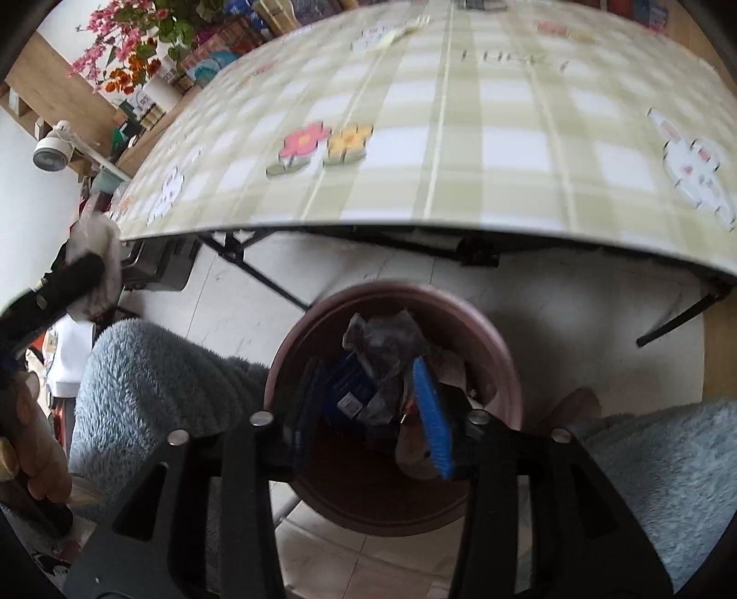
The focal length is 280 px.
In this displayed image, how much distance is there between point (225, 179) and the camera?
197 millimetres

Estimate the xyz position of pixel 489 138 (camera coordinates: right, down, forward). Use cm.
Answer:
(6.2, -8.1, 12.2)

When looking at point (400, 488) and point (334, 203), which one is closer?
point (334, 203)

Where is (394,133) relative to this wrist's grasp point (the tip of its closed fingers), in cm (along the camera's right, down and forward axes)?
(1.4, -13.0, 1.6)

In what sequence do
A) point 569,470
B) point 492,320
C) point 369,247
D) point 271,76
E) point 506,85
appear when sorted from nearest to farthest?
point 569,470
point 506,85
point 271,76
point 492,320
point 369,247

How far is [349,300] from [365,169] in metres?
0.176

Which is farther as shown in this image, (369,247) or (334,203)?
(369,247)

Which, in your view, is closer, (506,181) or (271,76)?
(506,181)

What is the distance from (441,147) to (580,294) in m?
0.557

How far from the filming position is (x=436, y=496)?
0.238m

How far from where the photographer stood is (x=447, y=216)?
0.115 meters

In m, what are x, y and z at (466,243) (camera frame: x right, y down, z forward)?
(0.108, -0.058, 0.299)

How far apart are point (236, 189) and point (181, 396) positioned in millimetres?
226

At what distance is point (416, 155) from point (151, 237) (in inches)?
10.69

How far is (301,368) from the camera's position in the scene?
1.042 feet

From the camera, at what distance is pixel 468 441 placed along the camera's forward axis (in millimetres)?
71

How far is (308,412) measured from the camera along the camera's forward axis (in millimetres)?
87

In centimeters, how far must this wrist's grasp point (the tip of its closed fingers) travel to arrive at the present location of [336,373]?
21.0

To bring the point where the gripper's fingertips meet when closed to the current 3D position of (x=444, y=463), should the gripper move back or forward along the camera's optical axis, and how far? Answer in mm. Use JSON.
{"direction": "back", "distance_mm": 63}

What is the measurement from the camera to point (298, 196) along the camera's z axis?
152mm

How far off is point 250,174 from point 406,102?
122 millimetres

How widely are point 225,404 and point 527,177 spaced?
1.221 feet

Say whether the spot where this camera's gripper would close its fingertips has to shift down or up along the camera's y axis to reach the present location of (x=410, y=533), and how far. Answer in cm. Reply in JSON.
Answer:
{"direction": "down", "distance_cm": 17.6}

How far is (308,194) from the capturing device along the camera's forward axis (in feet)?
0.492

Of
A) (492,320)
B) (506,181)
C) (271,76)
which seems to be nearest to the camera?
(506,181)

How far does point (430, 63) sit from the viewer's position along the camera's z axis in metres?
0.168

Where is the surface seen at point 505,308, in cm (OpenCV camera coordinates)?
(28.5, 2.7, 54.7)
